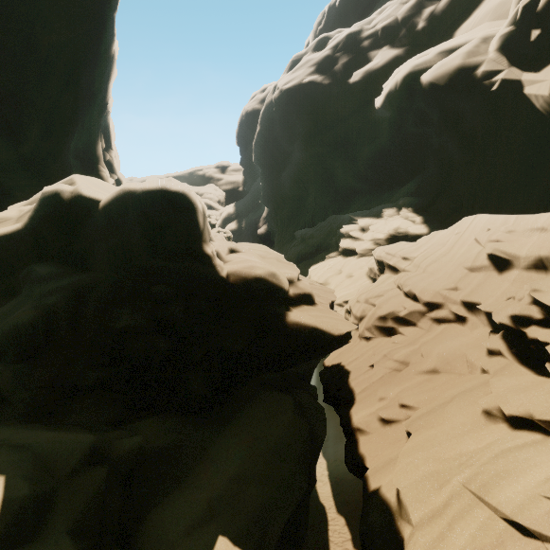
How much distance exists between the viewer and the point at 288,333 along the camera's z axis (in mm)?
6941

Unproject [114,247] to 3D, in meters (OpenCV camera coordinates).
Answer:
(-3.52, -0.61, 6.61)

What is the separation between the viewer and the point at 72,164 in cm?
2234

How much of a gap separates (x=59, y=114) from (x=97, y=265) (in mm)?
18330

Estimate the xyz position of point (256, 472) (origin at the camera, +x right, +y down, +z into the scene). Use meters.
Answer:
(-0.37, 3.86, 6.02)

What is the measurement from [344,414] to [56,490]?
7966mm

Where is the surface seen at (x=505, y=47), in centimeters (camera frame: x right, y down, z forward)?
(1586, -1562, 2044)

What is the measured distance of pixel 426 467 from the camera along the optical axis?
19.6 ft

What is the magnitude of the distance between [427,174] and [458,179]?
357cm

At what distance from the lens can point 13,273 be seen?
748cm

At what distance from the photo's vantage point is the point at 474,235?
41.7 ft

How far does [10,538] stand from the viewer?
3677 mm

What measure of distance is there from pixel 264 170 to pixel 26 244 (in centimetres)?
5788

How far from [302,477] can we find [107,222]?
22.2ft

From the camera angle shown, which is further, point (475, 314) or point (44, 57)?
point (44, 57)

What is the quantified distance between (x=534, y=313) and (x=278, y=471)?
22.2 ft

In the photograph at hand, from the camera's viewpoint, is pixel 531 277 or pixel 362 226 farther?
pixel 362 226

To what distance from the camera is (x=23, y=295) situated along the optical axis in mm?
6466

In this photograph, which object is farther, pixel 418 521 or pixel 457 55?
pixel 457 55

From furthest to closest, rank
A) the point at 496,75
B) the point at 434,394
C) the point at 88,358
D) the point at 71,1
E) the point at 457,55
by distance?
the point at 457,55 → the point at 496,75 → the point at 71,1 → the point at 434,394 → the point at 88,358

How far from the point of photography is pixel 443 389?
8.57 metres

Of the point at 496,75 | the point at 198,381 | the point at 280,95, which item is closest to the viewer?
the point at 198,381

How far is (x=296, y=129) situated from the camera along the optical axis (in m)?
46.9
